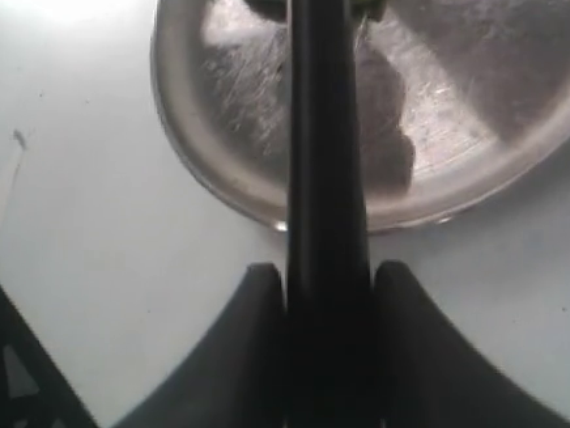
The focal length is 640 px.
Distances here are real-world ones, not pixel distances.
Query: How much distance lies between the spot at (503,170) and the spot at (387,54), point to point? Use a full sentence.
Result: The real-world distance between the spot at (503,170) and the spot at (387,54) is approximately 8.7 centimeters.
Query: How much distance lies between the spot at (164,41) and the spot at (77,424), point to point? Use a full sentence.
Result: The real-world distance between the spot at (164,41) and the spot at (77,424) is approximately 20.4 centimeters.
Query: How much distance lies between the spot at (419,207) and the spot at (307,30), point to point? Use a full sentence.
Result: The real-world distance between the spot at (419,207) and the spot at (307,30) is approximately 15.8 centimeters.
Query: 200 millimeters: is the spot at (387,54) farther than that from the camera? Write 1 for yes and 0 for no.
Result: 1
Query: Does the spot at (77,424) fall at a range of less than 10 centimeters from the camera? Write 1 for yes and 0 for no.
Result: 0
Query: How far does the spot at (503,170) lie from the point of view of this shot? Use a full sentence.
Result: The spot at (503,170) lies at roughly 25.9 centimeters from the camera.
